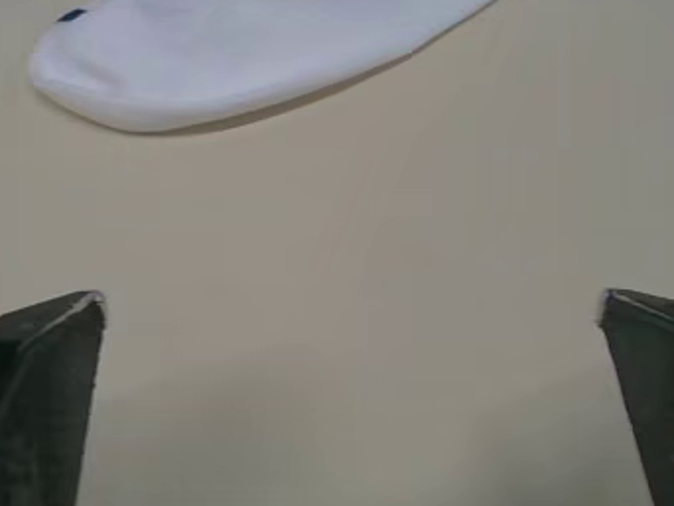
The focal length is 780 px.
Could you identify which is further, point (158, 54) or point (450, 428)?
point (158, 54)

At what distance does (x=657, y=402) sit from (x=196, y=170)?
0.378 feet

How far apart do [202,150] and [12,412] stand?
120 millimetres

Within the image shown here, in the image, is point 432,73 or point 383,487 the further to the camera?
point 432,73

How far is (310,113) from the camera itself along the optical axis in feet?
0.625

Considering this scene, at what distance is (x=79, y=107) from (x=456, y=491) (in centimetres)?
12.7

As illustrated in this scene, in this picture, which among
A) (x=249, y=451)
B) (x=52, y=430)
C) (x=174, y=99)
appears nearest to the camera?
(x=52, y=430)

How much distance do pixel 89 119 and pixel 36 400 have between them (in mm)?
128

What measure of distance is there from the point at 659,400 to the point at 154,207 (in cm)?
11.1

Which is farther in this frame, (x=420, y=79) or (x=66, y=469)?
(x=420, y=79)

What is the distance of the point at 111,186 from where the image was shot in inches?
6.75

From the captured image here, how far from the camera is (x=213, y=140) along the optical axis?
0.183 meters

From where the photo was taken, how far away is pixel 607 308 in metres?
0.100

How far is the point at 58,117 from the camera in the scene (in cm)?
18.9

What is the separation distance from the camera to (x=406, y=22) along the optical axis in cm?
21.6

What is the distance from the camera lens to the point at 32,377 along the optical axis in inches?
2.83

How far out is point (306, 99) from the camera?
194 mm

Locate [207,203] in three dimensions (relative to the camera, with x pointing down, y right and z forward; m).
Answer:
(-0.011, -0.028, 0.168)

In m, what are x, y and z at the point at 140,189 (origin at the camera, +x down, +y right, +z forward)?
(-0.014, -0.043, 0.171)

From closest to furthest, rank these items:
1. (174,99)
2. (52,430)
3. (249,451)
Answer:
1. (52,430)
2. (249,451)
3. (174,99)

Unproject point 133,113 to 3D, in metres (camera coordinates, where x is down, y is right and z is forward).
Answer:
(-0.033, -0.049, 0.184)

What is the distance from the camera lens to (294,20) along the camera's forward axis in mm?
214
